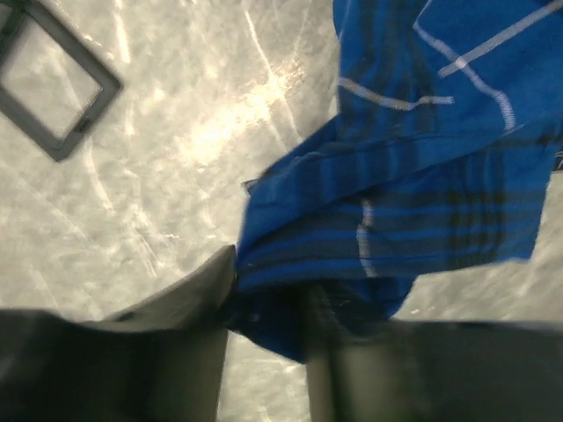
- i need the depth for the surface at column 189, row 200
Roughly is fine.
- Roughly 9 in
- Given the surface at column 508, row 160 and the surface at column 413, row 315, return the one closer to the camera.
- The surface at column 508, row 160
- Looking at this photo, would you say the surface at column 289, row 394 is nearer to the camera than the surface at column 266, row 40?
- No
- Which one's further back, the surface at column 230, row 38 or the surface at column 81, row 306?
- The surface at column 81, row 306
